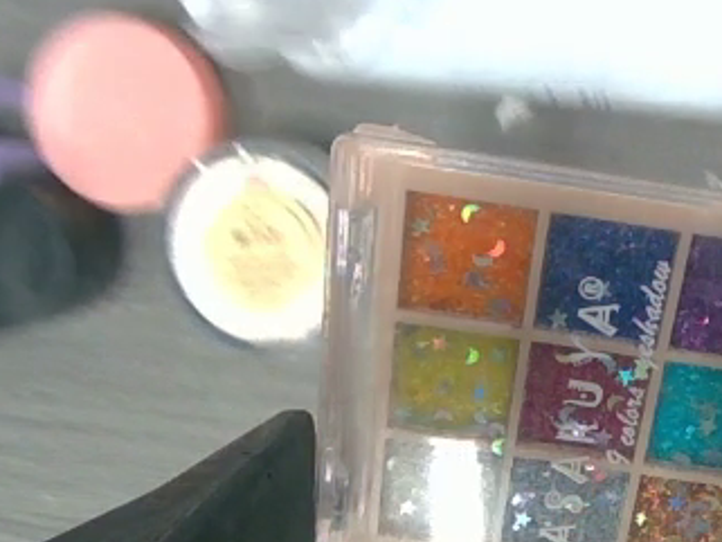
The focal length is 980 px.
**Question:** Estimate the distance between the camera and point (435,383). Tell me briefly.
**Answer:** 0.139 metres or so.

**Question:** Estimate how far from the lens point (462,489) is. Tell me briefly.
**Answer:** About 0.144 metres from the camera.

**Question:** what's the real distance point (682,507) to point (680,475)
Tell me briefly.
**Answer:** About 0.006 metres, straight-line.

